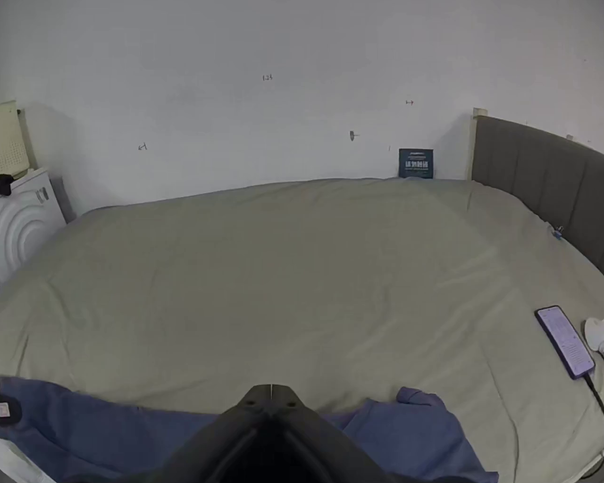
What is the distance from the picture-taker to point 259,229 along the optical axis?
2.381 feet

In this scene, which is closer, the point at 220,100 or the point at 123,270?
the point at 123,270

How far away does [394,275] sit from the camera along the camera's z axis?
512 millimetres

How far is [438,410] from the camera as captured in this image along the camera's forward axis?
0.219 metres

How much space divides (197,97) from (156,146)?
0.307 metres

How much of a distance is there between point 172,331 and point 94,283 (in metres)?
0.344

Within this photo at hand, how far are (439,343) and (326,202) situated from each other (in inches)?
23.82

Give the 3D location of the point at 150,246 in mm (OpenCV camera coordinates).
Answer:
(-436, 8, 695)

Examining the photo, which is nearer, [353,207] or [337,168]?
[353,207]

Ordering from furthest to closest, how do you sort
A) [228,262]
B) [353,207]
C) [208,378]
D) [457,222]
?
[353,207], [457,222], [228,262], [208,378]

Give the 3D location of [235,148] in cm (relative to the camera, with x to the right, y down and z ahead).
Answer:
(-28.7, -42.0, 113.4)

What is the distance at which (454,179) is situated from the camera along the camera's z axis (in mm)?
1098

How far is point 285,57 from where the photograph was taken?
0.958 metres

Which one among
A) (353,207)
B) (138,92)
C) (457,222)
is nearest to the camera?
(457,222)

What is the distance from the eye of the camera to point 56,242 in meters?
0.829

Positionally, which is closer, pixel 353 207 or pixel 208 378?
pixel 208 378

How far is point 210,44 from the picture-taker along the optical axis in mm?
908

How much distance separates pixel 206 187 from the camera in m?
1.209

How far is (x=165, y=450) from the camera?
0.223m

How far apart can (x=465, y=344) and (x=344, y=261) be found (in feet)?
0.969

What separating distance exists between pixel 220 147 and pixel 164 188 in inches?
13.95

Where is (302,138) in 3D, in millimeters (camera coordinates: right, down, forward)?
(7, -451, 1126)

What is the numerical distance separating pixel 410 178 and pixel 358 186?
0.285m
